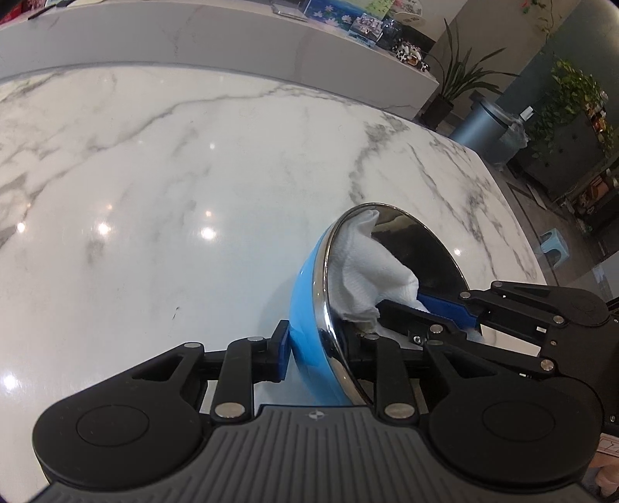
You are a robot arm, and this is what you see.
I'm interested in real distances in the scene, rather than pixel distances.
Tell me how far it is between the spot at pixel (133, 255) and the spot at pixel (262, 222). Tell me briefly.
Answer:
Approximately 3.9 inches.
How far is the spot at pixel (326, 170) from where the picture was taken? Tell me briefly.
Answer:
It's 11.0 inches away.
Could you figure out which of the spot at pixel (527, 225) and the spot at pixel (469, 50) is farther away? Tell me briefly.
Answer:
The spot at pixel (527, 225), by depth.
From the camera, how far is the spot at pixel (225, 219)? Tell me briefly.
Answer:
8.1 inches.
Distance from the spot at pixel (225, 219) to the spot at pixel (469, 50)? Tell me briefly.
Answer:
About 71.3 inches, straight-line.
How far is the spot at pixel (527, 225) from the spot at pixel (192, 194)? Tell me briefly.
Answer:
Just about 81.8 inches.
